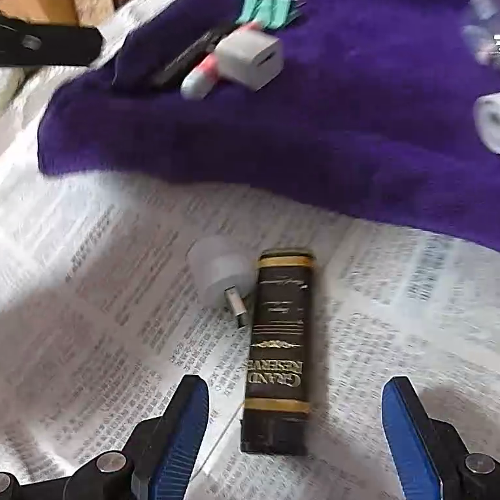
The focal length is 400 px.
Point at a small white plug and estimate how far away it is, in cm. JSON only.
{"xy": [215, 273], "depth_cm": 14.2}
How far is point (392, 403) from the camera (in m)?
0.107
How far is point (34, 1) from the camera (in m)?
0.534
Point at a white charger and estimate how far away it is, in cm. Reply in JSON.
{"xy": [248, 59], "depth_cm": 19.0}
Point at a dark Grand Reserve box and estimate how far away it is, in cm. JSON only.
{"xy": [280, 348], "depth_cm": 13.7}
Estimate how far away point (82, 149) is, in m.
0.202
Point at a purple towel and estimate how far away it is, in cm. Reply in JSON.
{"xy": [352, 112], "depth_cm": 19.1}
